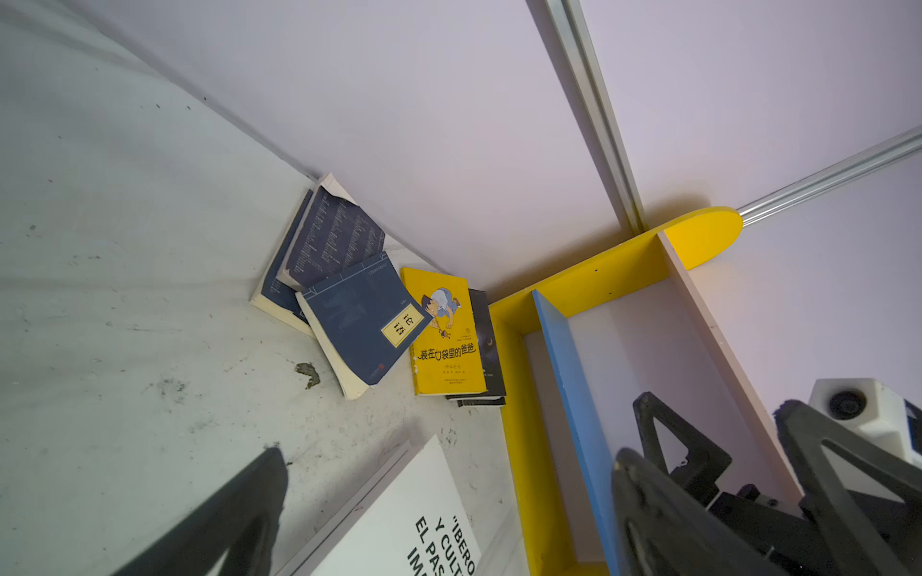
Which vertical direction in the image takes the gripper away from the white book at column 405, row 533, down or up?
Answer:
up
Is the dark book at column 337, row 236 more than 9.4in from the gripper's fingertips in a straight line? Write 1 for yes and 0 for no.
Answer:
1
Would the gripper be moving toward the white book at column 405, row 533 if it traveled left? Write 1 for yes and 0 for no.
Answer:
1
